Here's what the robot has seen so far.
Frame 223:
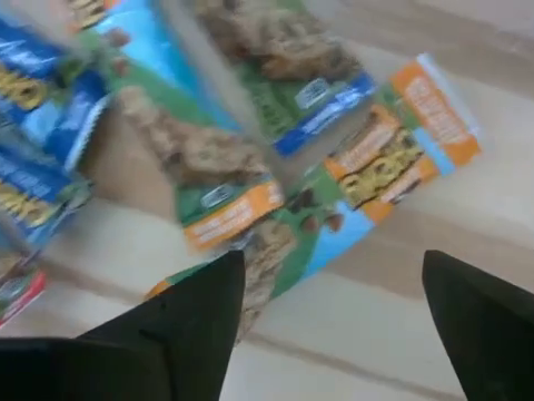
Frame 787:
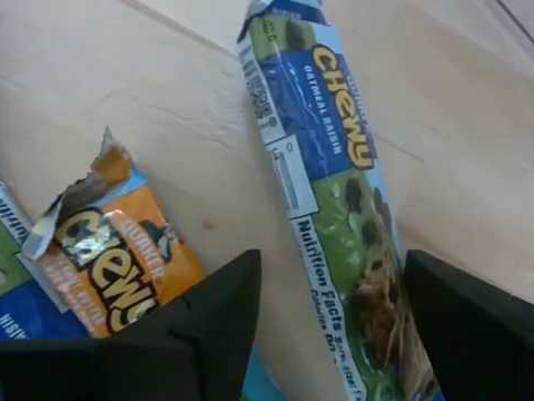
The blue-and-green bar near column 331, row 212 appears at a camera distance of 81 mm.
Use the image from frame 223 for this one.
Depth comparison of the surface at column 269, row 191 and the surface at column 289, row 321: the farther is the surface at column 289, row 321.
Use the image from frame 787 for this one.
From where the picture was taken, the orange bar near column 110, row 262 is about 93 mm away.
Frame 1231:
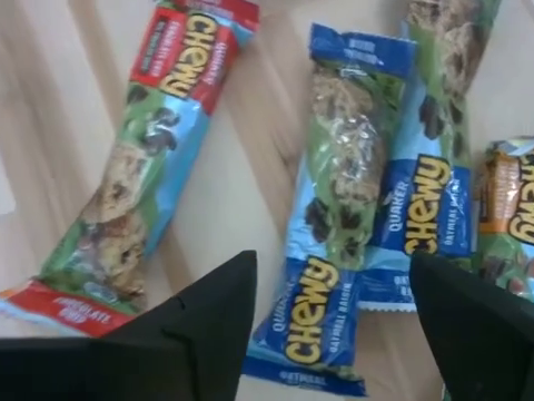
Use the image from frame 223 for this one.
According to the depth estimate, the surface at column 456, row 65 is 127 mm from the camera.
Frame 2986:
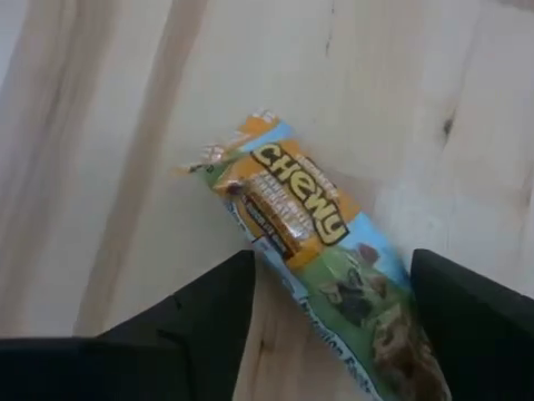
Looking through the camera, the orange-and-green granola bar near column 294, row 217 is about 96 mm away.
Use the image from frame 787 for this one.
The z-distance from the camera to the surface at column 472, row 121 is 112 mm.
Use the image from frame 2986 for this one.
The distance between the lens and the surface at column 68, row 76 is 122 mm.
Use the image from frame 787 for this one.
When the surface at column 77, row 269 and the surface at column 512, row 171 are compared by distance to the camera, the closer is the surface at column 77, row 269.
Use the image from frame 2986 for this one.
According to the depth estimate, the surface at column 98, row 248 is 117 mm from the camera.
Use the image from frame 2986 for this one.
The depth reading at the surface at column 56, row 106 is 121 mm.
